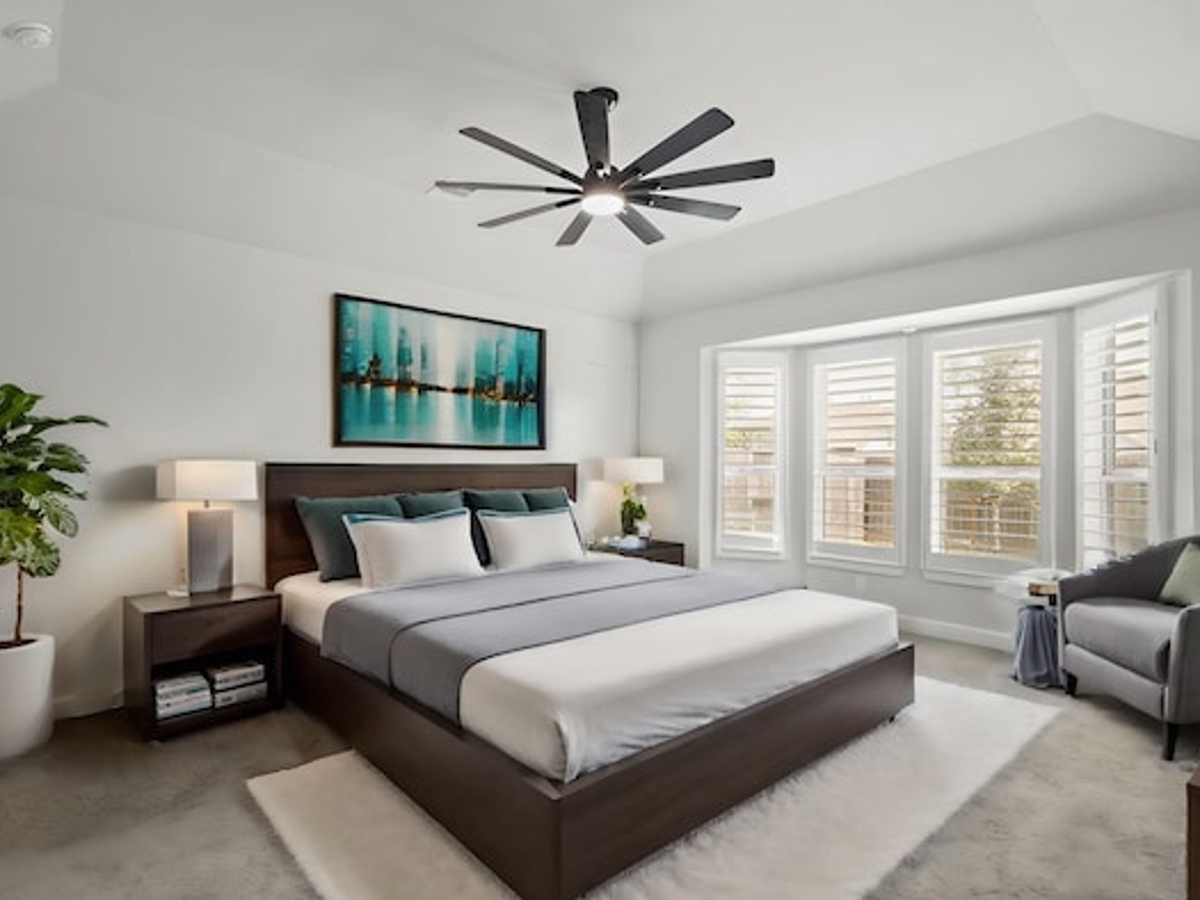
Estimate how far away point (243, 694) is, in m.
3.400
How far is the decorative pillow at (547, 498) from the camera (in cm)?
489.1
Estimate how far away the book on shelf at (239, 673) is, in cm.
341.0
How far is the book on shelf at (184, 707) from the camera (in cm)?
320.7
